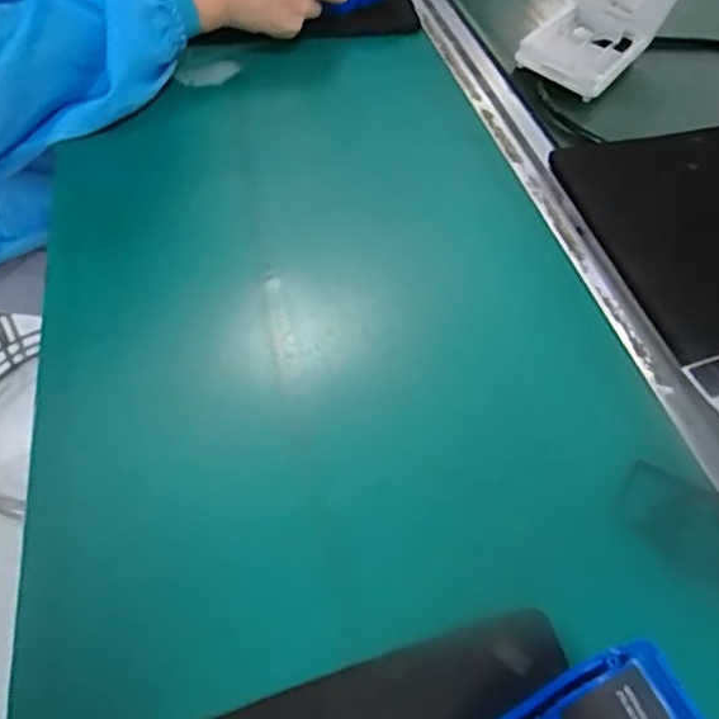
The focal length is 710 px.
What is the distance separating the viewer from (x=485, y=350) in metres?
0.444

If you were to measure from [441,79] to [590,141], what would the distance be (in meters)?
0.137

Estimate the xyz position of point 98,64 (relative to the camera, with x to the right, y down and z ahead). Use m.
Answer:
(-0.179, -0.204, 0.480)

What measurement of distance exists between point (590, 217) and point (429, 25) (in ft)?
0.862

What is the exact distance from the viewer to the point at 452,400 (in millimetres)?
448

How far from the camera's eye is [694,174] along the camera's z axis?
0.451 metres

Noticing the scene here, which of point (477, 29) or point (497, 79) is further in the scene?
point (477, 29)

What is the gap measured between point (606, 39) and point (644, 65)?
1.59 inches

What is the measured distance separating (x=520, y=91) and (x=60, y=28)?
0.338 m

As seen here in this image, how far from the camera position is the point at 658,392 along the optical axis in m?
0.361

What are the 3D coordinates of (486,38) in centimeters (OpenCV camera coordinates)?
(11.3, -28.6, 60.3)

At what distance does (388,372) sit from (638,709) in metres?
0.290

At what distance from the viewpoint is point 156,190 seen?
1.592ft

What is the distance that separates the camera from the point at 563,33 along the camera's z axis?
59.7 centimetres

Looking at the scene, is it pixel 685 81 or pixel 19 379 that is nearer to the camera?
pixel 685 81

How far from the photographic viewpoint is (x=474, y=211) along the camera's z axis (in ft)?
1.551

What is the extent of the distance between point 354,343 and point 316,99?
8.07 inches

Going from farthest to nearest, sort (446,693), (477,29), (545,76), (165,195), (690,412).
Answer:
1. (477,29)
2. (545,76)
3. (165,195)
4. (690,412)
5. (446,693)

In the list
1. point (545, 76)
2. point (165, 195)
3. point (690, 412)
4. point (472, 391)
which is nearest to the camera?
point (690, 412)

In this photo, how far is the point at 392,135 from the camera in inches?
20.81

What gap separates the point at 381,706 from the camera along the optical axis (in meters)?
0.261

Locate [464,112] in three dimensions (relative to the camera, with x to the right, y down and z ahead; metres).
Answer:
(0.080, -0.188, 0.519)
